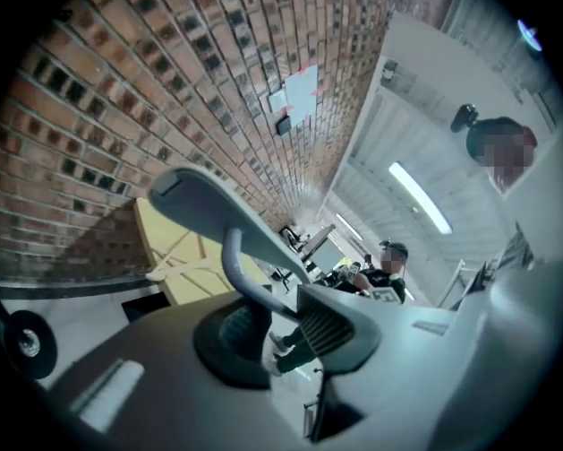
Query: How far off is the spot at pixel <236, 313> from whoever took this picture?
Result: The distance from the camera to the spot at pixel <236, 313> comes out to 7 centimeters.
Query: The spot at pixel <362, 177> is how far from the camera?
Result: From the lens, the spot at pixel <362, 177> is about 249 centimeters away.
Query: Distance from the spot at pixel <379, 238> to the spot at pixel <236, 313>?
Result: Measured in 3D, the distance from the spot at pixel <236, 313> to the spot at pixel <379, 238> is 486 centimeters.
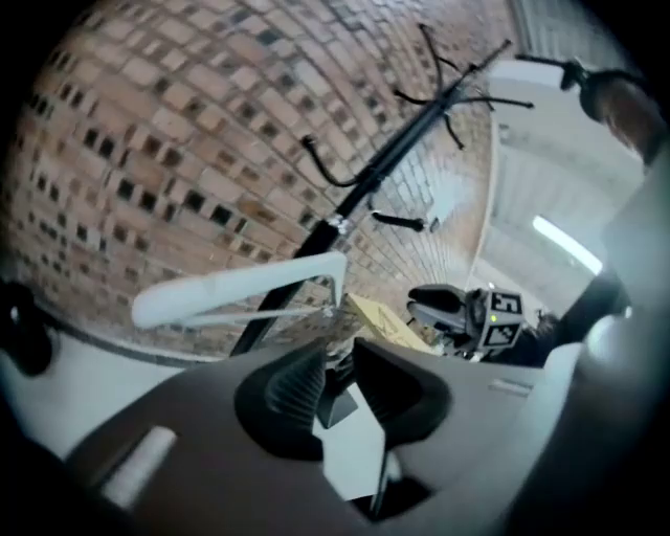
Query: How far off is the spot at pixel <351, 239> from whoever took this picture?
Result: The distance from the camera to the spot at pixel <351, 239> comes out to 65 centimeters.
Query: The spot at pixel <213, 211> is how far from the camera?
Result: From the lens, the spot at pixel <213, 211> is about 34 centimeters away.
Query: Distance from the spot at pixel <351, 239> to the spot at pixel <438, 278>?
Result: Measured in 3D, the distance from the spot at pixel <438, 278> to the spot at pixel <351, 239> is 171 centimeters.
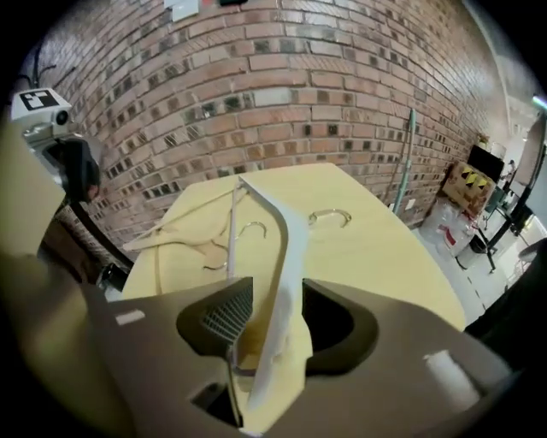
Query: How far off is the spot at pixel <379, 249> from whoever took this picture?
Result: The distance from the camera to the spot at pixel <379, 249> comes out to 18 centimeters.
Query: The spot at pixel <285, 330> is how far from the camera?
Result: From the lens, the spot at pixel <285, 330> is about 12 centimeters away.
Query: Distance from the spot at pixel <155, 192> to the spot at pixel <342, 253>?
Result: Measured in 3D, the distance from the spot at pixel <342, 253> to the spot at pixel <155, 192> is 74 centimeters.
